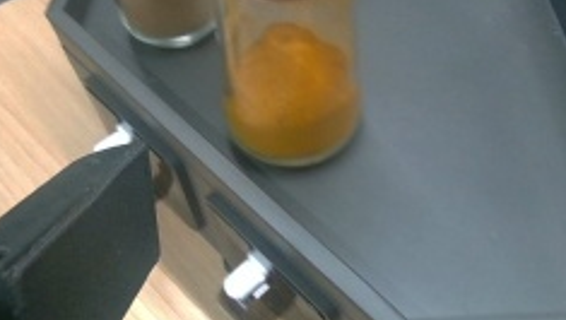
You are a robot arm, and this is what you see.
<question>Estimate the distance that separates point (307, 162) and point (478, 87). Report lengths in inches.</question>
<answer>3.9 inches</answer>
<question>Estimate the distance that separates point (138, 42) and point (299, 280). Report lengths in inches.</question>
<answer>6.3 inches</answer>
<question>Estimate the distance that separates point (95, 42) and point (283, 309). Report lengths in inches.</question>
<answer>6.3 inches</answer>
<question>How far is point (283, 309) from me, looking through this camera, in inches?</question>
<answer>10.3 inches</answer>
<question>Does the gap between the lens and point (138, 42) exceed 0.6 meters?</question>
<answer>nope</answer>
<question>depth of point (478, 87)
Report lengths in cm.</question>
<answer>25.5 centimeters</answer>
